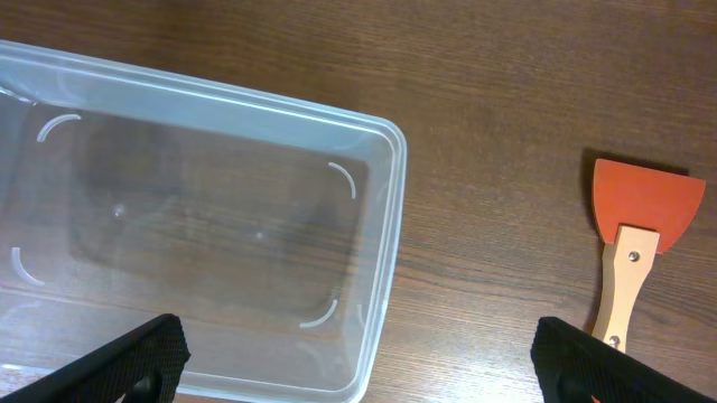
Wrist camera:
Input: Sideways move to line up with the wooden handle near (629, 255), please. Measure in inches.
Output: right: 9.3
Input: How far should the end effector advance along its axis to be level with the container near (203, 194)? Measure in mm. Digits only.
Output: 227
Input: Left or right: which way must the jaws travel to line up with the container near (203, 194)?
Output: left
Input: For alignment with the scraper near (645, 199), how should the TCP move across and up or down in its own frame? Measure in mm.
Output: right: 252; down: 59
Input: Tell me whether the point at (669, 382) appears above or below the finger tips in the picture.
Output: below
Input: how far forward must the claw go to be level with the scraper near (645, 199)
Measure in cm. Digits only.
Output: 21.6
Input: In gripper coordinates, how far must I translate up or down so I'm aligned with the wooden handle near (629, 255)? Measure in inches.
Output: down: 4.0
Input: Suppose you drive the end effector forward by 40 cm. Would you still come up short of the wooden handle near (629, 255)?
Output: nope
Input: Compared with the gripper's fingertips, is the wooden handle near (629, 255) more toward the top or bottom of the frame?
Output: top
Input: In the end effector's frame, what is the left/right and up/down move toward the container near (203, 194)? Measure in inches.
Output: left: 5.5; down: 2.4
